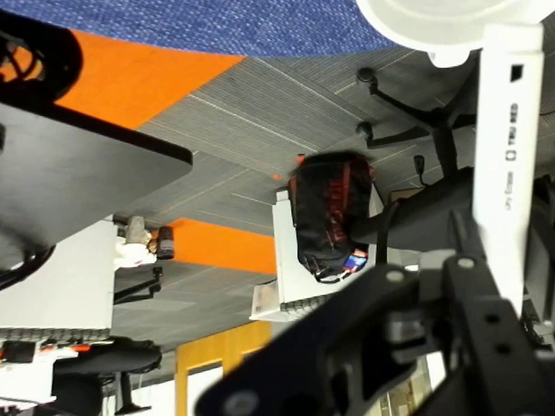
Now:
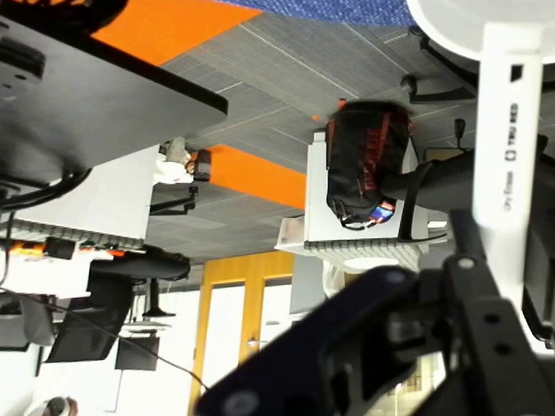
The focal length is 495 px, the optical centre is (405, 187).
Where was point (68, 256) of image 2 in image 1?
[28, 360]
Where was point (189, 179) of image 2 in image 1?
[152, 259]
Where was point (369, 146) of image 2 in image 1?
[333, 197]
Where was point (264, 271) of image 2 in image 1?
[240, 346]
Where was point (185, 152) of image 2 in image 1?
[145, 231]
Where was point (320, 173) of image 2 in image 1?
[288, 231]
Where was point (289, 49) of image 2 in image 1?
[242, 112]
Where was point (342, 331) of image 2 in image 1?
on the gripper
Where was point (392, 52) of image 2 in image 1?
[344, 101]
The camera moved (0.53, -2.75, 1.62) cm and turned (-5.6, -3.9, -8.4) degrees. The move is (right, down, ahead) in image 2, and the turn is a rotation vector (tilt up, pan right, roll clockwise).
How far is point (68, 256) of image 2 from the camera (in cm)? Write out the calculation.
In image 1: (28, 360)
Lens distortion: small
Corrected for the turn = (28, 360) rotated by (5.6, 3.9, 8.4) degrees = (70, 251)
Shift in y = 251 - 256 = -5 px, too small to triangulate
Depth ≈ 230.9 cm
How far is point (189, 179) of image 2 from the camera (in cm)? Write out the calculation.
In image 1: (152, 259)
Lens distortion: small
Corrected for the turn = (152, 259) rotated by (5.6, 3.9, 8.4) degrees = (190, 175)
Shift in y = 175 - 179 = -4 px, too small to triangulate
Depth ≈ 295.5 cm
